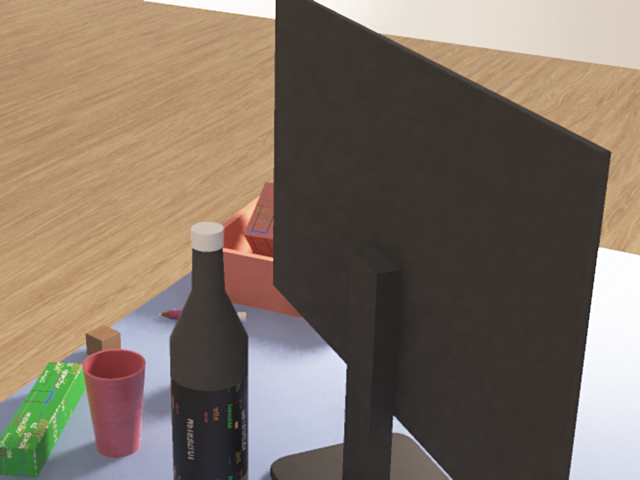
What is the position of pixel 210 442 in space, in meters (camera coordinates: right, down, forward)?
(-0.106, 0.195, 1.140)

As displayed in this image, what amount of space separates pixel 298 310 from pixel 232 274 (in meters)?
0.296

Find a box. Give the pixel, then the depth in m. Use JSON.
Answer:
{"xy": [41, 420], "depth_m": 1.273}

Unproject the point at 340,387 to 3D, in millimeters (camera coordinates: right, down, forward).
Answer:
(25, 177, 1422)

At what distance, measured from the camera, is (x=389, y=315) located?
1082mm

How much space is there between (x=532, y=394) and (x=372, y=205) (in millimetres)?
283

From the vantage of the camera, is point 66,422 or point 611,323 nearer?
point 66,422

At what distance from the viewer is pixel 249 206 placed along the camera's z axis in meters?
1.747

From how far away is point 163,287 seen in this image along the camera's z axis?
135.09 inches

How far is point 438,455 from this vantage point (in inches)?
41.63

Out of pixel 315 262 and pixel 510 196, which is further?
pixel 315 262

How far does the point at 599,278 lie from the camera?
172.3 centimetres

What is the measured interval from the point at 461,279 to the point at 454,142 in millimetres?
113

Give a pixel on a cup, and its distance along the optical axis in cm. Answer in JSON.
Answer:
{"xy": [115, 399], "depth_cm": 123.7}

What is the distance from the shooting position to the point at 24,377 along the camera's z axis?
2.945m

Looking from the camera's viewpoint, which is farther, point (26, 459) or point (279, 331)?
point (279, 331)

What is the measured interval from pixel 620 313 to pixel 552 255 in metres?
0.818

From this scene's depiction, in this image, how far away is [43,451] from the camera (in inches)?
49.32

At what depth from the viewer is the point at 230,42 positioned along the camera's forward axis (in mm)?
6077
